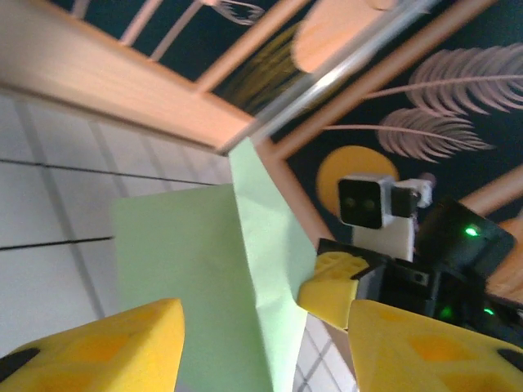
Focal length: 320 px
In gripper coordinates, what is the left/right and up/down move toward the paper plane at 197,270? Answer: 4.3 centimetres to the left, 6.4 centimetres down
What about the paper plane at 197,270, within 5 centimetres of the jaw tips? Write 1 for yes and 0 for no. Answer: 0
